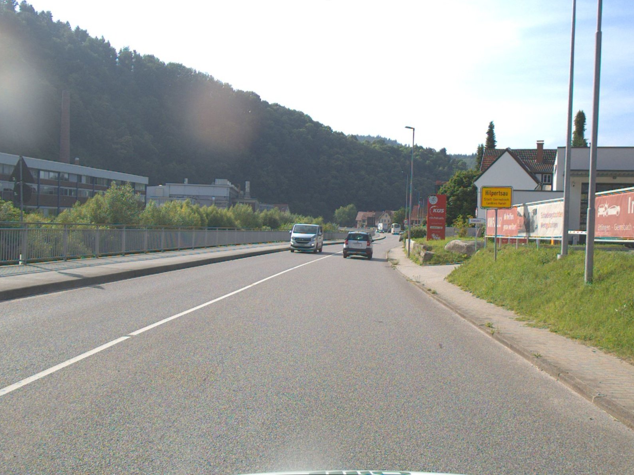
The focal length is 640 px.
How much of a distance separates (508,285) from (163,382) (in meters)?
10.4

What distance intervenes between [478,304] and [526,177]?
5812cm

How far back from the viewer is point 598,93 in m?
11.2

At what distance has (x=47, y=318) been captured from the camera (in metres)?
9.88

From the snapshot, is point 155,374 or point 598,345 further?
point 598,345

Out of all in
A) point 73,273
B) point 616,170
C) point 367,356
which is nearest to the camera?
point 367,356

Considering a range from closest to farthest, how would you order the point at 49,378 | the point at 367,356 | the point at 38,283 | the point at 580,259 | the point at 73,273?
the point at 49,378 → the point at 367,356 → the point at 580,259 → the point at 38,283 → the point at 73,273

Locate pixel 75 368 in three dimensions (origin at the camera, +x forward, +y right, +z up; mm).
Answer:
(6523, -2443, -1266)

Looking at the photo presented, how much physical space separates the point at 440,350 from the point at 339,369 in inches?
73.0

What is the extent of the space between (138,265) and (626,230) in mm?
13820

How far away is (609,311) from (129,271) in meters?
13.8

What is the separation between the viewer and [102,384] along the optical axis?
5855 millimetres

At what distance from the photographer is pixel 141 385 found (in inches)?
235

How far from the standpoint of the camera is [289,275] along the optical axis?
20.6 meters

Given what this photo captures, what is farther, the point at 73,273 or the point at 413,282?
the point at 413,282

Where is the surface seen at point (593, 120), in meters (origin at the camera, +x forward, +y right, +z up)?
(11.22, 4.89, 1.96)

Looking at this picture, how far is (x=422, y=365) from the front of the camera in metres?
7.35

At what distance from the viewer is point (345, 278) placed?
20.5 meters

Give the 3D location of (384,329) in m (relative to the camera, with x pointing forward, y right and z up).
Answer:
(9.88, 1.04, -1.36)

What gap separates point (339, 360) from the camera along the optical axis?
7.35 m

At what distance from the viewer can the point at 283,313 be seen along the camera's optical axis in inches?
447

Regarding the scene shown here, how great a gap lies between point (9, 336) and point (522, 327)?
7.37 meters

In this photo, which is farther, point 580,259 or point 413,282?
point 413,282
